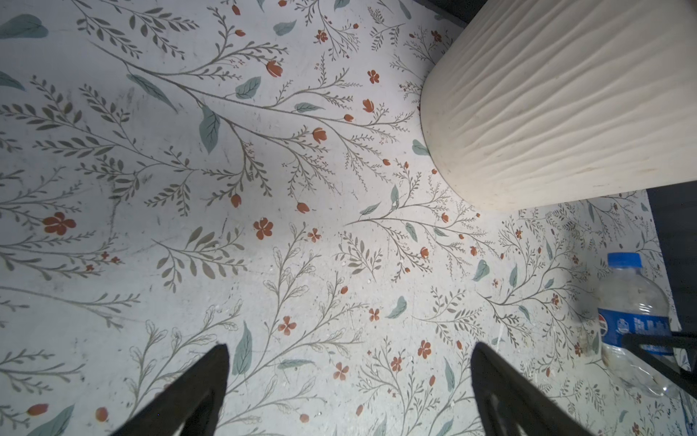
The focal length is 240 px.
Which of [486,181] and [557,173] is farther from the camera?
[486,181]

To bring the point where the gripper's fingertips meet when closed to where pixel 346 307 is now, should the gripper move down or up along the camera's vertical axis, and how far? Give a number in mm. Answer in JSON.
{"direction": "down", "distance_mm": 27}

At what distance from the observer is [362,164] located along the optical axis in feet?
0.868

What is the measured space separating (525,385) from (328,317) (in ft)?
0.554

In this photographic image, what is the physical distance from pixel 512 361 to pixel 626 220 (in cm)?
43.8

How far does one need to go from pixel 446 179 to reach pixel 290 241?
0.203 m

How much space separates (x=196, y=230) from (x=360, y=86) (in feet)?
0.726

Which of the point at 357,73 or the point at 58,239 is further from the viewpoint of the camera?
the point at 357,73

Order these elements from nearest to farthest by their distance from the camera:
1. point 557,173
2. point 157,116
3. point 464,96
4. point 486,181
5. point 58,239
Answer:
point 58,239 → point 157,116 → point 557,173 → point 464,96 → point 486,181

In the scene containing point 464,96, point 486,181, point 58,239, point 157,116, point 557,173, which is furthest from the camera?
point 486,181

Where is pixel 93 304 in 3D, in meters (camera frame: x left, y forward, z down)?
(0.168, 0.161, 0.053)

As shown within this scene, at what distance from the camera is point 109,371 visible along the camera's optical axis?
0.518 feet

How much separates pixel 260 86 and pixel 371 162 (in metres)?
0.130

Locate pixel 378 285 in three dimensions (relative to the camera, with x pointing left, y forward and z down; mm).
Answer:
(-30, 246, 63)

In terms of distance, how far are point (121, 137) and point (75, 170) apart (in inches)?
1.36

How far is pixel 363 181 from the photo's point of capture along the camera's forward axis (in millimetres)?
261

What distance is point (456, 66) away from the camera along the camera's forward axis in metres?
0.258

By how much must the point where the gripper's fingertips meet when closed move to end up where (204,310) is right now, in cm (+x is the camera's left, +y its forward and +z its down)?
(10.8, 9.0, 1.4)

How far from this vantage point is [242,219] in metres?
0.207

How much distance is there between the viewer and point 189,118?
0.670ft

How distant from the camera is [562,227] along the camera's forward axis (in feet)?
1.299

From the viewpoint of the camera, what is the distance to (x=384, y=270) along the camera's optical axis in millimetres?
252

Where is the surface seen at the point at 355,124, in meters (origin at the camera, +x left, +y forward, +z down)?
(-0.008, 0.271, -0.097)

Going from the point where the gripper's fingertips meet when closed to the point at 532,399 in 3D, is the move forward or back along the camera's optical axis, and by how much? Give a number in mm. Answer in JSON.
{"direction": "back", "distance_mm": 27}

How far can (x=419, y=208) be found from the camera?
11.22 inches

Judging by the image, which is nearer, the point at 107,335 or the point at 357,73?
the point at 107,335

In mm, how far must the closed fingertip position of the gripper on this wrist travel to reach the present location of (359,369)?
151
